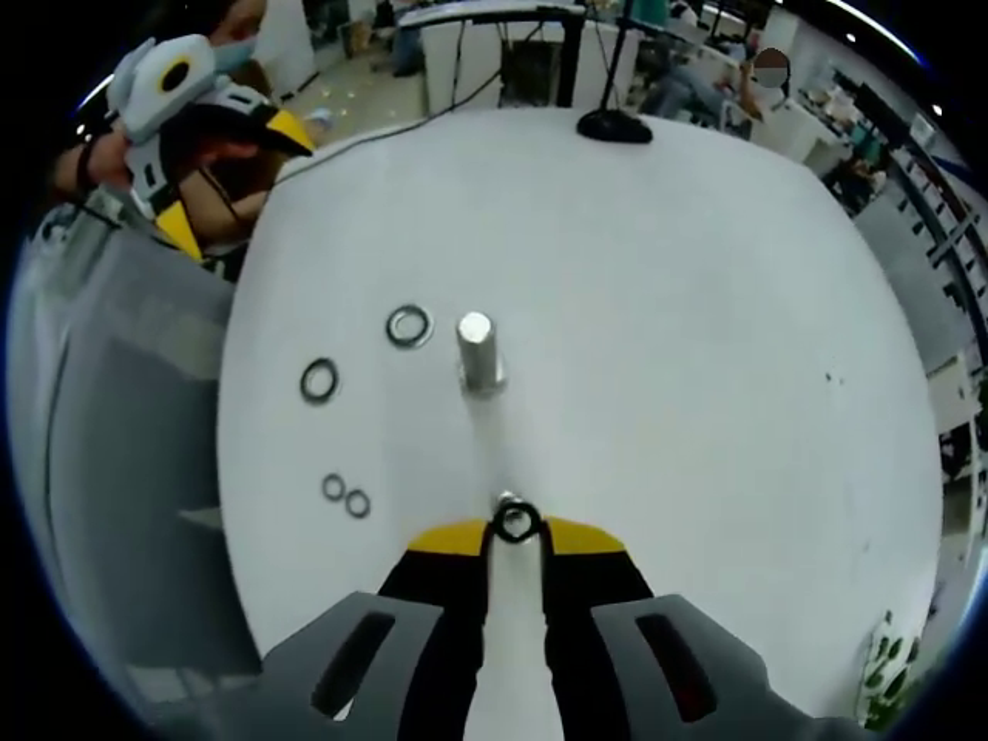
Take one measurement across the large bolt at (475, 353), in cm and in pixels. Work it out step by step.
Physical span ≈ 1.9 cm
Edges: (461, 356), (497, 349)
Span in pixels = √((497 - 461)² + (356 - 349)²) = 37 px
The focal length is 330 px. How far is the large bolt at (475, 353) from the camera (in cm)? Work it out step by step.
Depth = focal length · physical span / span in pixels = 330 · 1.9 / 37 = 16.9 cm
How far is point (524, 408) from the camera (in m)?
0.210
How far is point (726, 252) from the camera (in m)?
0.271
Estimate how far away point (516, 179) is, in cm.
29.3
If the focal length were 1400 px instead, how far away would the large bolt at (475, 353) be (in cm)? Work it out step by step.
Depth = focal length · physical span / span in pixels = 1400 · 1.9 / 37 = 71.9 cm
